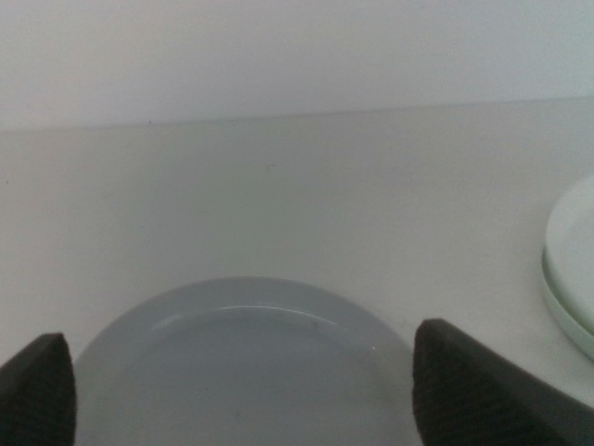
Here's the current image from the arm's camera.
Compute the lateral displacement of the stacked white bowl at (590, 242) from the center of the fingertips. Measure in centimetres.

Something like 25.2 centimetres to the right.

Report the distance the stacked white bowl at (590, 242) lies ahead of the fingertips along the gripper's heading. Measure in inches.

10.3 inches.

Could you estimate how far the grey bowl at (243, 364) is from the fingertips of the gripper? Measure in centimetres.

roughly 20.1 centimetres

